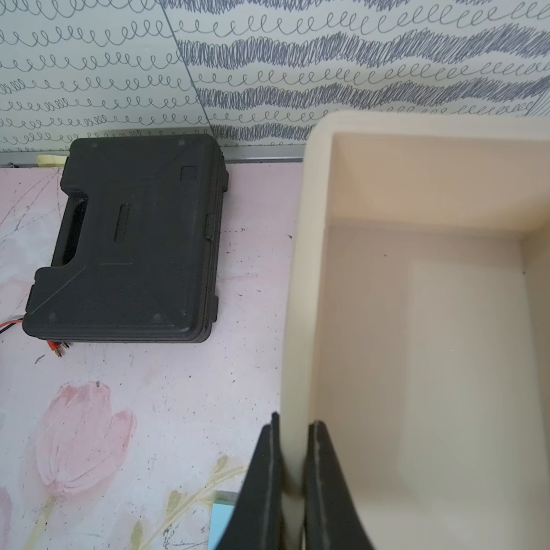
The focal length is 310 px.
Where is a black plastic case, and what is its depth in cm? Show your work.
Position in the image: (124, 285)
Opposite edges: (118, 341), (135, 137)
Size in pixels = √((135 - 118)² + (341 - 137)²) = 205 px
Real size ≈ 22.6 cm
Depth = focal length × real size / size in pixels = 310 × 22.6 / 205 = 34.2 cm
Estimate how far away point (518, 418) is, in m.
0.143
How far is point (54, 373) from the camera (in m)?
0.362
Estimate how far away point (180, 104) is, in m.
0.394
